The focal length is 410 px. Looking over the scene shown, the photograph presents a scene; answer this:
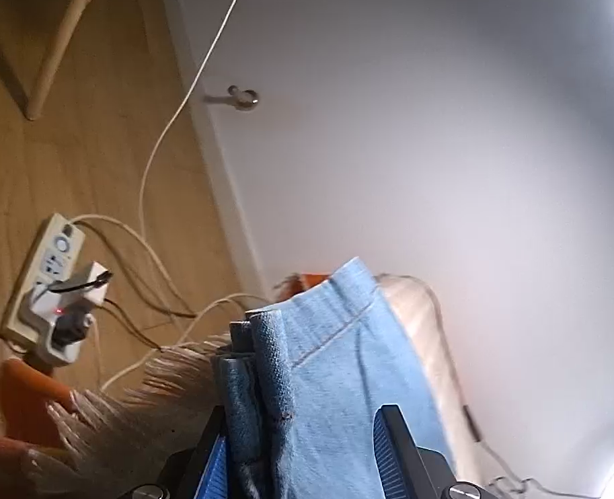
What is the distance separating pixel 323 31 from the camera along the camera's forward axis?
720 mm

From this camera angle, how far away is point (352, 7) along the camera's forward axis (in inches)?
27.41

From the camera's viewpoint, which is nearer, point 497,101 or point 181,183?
point 497,101

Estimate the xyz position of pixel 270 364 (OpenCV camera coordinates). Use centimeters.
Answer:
(-1.0, 3.1, 11.0)

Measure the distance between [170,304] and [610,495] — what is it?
0.813 metres

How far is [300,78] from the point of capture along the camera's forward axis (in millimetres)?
743

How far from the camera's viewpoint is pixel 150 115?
700 mm

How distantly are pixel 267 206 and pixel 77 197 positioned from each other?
1.205 ft

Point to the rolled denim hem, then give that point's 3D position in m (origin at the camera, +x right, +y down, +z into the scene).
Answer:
[267, 380], at (-0.011, 0.036, 0.109)

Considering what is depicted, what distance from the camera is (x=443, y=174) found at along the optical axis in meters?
0.652

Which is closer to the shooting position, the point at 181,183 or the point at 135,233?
the point at 135,233

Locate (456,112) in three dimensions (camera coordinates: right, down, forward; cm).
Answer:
(24.5, -23.4, 63.6)

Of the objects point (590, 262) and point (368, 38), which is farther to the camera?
point (368, 38)

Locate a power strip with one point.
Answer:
[52, 286]

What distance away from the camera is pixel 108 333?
471mm

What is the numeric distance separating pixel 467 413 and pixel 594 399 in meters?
0.238

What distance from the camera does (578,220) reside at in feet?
1.844

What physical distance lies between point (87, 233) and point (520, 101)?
679 mm

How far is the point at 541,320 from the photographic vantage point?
591 mm
